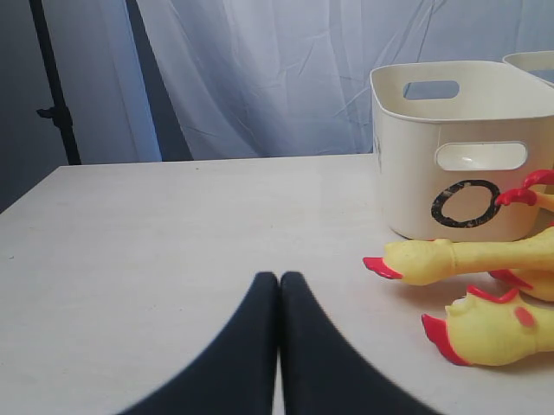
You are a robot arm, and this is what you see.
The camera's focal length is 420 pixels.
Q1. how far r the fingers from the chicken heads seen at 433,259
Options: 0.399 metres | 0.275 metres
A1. 0.275 metres

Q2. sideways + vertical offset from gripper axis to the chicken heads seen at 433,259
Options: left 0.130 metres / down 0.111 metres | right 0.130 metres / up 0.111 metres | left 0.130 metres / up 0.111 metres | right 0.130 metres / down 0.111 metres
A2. right 0.130 metres / down 0.111 metres

